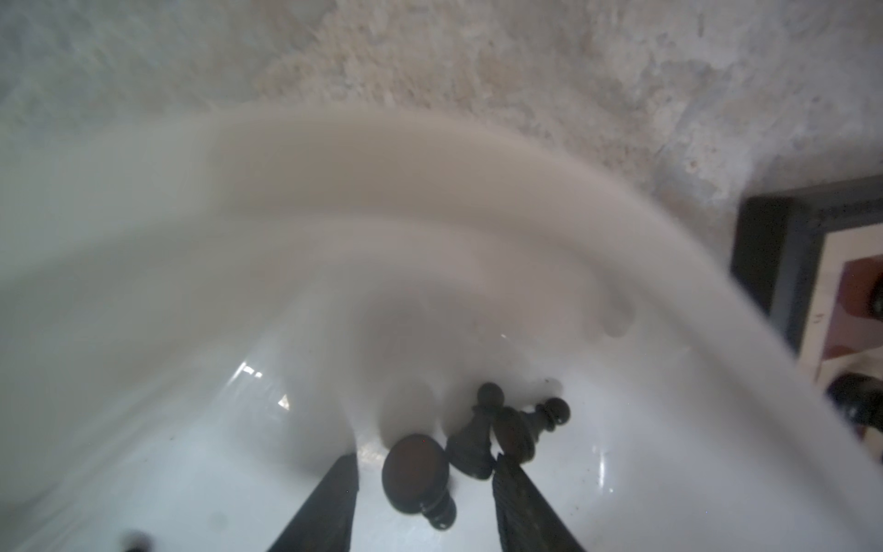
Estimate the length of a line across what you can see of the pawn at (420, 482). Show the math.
Real span ≈ 2.0 cm
Edge pixels: (384, 489), (448, 478)
Span in pixels = sqrt((448 - 384)^2 + (489 - 478)^2) = 65 px
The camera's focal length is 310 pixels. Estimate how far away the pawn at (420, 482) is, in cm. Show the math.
Depth = focal length * real span / span in pixels = 310 * 2.0 / 65 = 9.5 cm
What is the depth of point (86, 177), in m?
0.070
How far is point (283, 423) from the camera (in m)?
0.090
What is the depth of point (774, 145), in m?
0.099
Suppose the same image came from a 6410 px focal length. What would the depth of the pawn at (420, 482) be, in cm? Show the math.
Depth = focal length * real span / span in pixels = 6410 * 2.0 / 65 = 197.2 cm
